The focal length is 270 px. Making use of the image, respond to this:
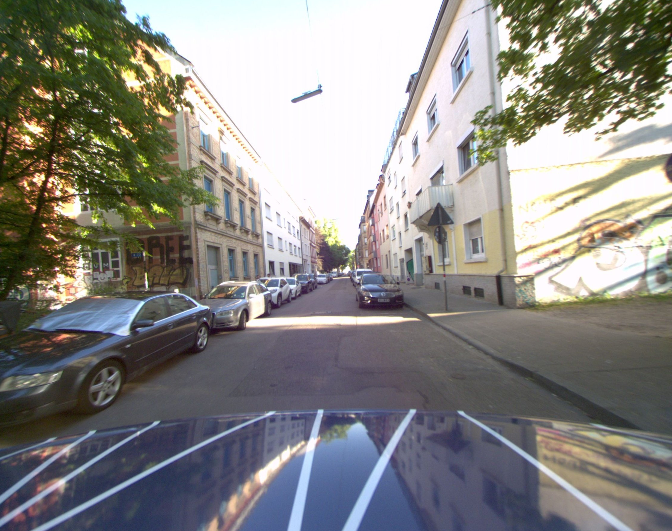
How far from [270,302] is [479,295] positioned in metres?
7.88

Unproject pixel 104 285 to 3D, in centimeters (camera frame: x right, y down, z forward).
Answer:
(-1135, 97, 1269)

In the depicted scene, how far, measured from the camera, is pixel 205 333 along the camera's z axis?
6.28m

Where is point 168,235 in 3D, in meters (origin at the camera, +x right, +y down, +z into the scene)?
(-7.99, -1.42, 12.53)

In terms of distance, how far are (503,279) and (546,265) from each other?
3.51 feet

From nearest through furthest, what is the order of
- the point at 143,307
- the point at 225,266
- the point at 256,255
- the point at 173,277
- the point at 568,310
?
the point at 143,307
the point at 568,310
the point at 173,277
the point at 225,266
the point at 256,255

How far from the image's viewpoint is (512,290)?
8.09 meters

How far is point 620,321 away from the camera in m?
6.30

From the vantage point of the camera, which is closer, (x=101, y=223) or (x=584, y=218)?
(x=584, y=218)

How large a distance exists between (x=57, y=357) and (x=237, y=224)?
15622 mm

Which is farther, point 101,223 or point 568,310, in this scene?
point 101,223

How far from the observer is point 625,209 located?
7.97 metres

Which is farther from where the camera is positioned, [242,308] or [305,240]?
[305,240]

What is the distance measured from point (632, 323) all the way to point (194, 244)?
14881 millimetres

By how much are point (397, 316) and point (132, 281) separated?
40.6 feet

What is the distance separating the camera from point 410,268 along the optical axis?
75.8 feet

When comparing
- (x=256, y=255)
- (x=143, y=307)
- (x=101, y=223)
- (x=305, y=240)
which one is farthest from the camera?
(x=305, y=240)

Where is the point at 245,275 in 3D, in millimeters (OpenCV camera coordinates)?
(-6574, 745, 19175)

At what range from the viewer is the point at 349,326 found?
8191 millimetres

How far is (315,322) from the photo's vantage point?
30.4 ft

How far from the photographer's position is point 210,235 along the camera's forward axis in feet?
46.3

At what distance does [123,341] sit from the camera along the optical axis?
385 cm

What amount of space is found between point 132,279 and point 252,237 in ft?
30.2
